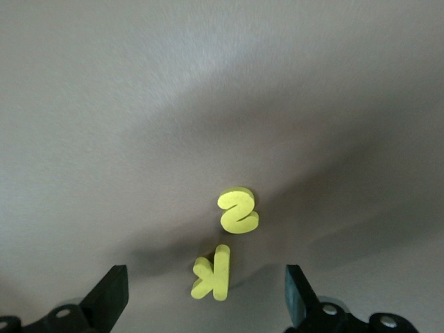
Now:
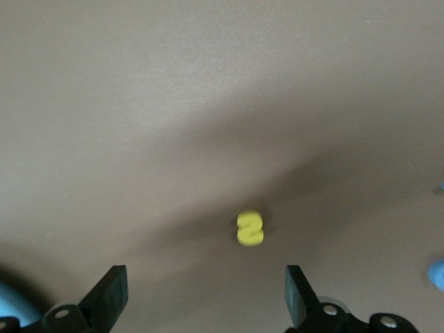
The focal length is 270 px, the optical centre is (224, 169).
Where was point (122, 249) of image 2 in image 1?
[74, 254]
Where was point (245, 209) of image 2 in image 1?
[231, 188]
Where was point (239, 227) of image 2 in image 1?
[223, 212]
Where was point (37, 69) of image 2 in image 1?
out of view
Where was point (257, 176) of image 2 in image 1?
[240, 135]
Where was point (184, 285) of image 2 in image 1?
[161, 296]
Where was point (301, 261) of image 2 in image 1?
[319, 254]
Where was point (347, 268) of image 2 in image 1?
[388, 260]
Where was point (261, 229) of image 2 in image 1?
[253, 212]
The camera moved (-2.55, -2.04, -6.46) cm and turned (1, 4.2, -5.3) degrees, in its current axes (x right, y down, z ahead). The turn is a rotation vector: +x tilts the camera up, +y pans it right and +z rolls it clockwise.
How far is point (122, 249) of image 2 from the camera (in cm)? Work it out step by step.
Match in image 1: (74, 254)
Lens distortion: small
Corrected for the turn = (74, 254) rotated by (-1, -4.2, 5.3) degrees = (38, 247)
Shift in x = 38 − 122 = -84 px
Pixels from centre = 38 − 224 = -186 px
Depth = (focal length × move right − pixels from centre × move ahead) ÷ shift = (270 × (-2.55) − (-186) × (-6.46)) ÷ (-84) = (-688.5 − 1201.56) ÷ (-84) = -1890.06 ÷ (-84) = 22.5 cm
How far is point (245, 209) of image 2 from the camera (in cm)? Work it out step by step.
Match in image 1: (231, 188)
Lens distortion: small
Corrected for the turn = (231, 188) rotated by (-1, -4.2, 5.3) degrees = (209, 192)
Shift in x = 209 − 245 = -36 px
Pixels from centre = 209 − 224 = -15 px
Depth = (focal length × move right − pixels from centre × move ahead) ÷ shift = (270 × (-2.55) − (-15) × (-6.46)) ÷ (-36) = (-688.5 − 96.9) ÷ (-36) = -785.4 ÷ (-36) = 21.8 cm
